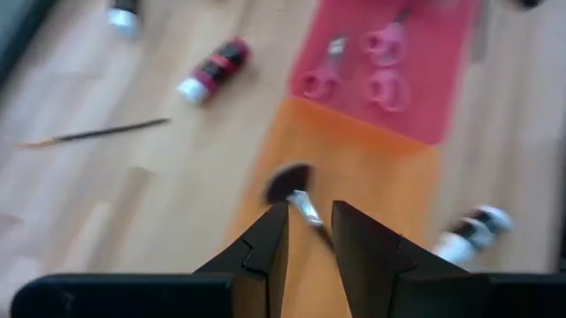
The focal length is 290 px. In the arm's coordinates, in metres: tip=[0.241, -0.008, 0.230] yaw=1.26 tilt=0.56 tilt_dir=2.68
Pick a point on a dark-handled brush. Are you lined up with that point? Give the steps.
Dark-handled brush: pixel (287, 185)
Where the gripper would land: (276, 218)
Offset right in the image ≈ 0.013 m
Offset up in the image ≈ 0.039 m
Image right, in the arm's axes = (cos(yaw), sin(yaw)) = (cos(1.26), sin(1.26)) = (0.306, 0.952)
Image up, in the arm's axes = (-sin(yaw), cos(yaw)) = (-0.952, 0.306)
Move = offset right × image right + offset up × image up = 0.013 × (0.306, 0.952) + 0.039 × (-0.952, 0.306) = (-0.033, 0.024) m
New position = tip + move = (0.241, -0.008) + (-0.033, 0.024) = (0.208, 0.016) m
Distance to move = √((-0.033)² + 0.024²) = 0.041 m
Lined up (within 0.02 m)? 0.041 ≥ 0.02, so no
